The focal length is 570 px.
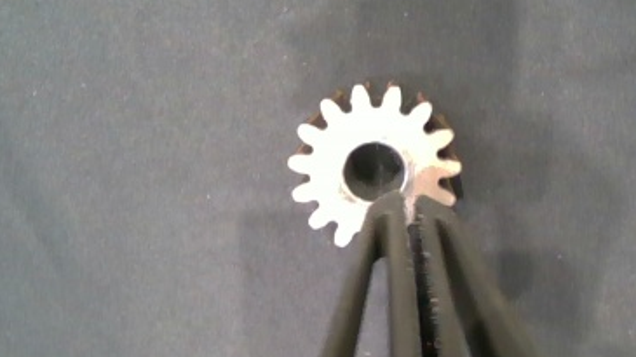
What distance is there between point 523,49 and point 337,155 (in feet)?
0.197

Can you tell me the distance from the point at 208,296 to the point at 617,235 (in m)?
0.130

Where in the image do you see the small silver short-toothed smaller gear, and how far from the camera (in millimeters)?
(372, 166), 158 millimeters

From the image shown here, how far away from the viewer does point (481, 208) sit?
0.545ft

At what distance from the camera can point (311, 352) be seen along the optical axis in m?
0.185

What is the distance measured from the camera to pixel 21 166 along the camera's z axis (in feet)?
0.595

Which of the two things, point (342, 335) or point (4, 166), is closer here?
point (342, 335)

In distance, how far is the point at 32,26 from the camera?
171 millimetres

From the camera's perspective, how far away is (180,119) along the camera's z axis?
17.2 centimetres

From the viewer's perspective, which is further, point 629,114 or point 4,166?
point 4,166

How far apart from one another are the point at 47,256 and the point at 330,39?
11.4 centimetres

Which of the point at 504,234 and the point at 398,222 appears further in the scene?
the point at 504,234

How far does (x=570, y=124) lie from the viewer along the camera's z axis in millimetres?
158

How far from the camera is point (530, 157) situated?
0.162m

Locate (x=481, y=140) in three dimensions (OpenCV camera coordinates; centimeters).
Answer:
(4.8, -1.1, 16.2)

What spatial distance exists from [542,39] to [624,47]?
23 millimetres

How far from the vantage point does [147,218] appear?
180 mm

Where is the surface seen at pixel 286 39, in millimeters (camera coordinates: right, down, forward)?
(-8, -38, 163)
